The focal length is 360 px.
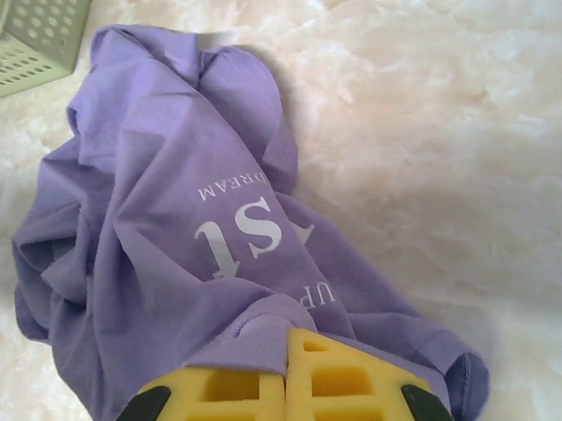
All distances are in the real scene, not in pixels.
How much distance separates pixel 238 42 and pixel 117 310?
0.809 ft

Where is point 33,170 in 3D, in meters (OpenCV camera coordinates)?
(-0.280, -0.045, 0.407)

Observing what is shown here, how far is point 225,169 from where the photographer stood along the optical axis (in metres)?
0.23

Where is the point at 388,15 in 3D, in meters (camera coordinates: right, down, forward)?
(0.080, -0.145, 0.267)

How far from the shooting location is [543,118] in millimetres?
204

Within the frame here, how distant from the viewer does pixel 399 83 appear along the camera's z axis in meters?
0.25

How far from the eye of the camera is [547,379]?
0.17 m

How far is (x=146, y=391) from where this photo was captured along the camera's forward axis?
63 millimetres

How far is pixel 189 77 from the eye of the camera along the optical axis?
1.031ft

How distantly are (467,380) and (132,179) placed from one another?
0.719 ft

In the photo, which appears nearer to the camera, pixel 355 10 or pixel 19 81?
pixel 355 10

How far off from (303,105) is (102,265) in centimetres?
17.8

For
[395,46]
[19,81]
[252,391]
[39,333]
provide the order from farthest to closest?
1. [19,81]
2. [39,333]
3. [395,46]
4. [252,391]

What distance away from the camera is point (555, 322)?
0.582ft

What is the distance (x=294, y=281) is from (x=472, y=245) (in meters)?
0.10

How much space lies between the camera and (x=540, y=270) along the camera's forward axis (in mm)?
186

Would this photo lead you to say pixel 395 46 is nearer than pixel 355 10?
Yes

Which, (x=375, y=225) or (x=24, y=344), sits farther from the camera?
(x=24, y=344)

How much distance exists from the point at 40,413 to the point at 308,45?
1.238ft

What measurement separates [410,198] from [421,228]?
2.0 cm

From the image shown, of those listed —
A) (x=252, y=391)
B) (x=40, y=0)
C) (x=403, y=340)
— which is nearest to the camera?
(x=252, y=391)

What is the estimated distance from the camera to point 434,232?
213 mm

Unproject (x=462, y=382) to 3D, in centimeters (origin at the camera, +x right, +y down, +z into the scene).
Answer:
(8.5, 8.1, 16.8)
